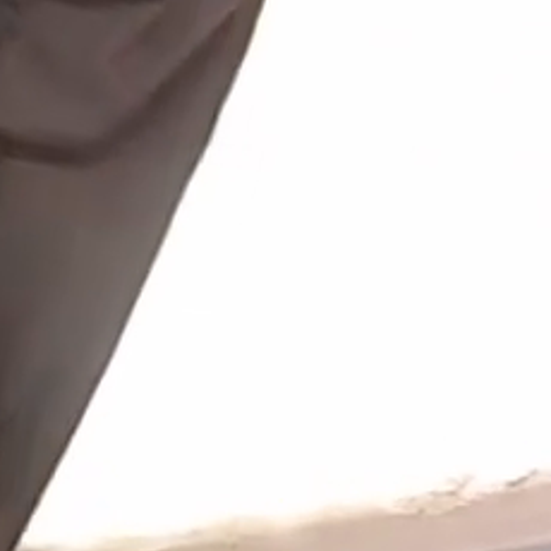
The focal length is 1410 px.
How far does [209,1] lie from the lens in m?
0.360

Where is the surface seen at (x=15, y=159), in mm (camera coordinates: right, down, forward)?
(-60, -27, 329)

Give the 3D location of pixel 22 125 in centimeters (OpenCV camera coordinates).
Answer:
(-5.9, -3.4, 32.9)

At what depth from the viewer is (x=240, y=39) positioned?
0.371 meters

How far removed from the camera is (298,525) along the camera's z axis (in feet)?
1.031

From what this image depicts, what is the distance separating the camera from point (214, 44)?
364 millimetres

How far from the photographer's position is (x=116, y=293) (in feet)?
1.060

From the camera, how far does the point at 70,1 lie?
347mm

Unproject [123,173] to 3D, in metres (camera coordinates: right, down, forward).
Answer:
(-0.036, -0.024, 0.338)

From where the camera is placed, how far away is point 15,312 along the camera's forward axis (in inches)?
12.17

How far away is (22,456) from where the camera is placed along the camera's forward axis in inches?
11.73

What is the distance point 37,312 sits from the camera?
311 mm
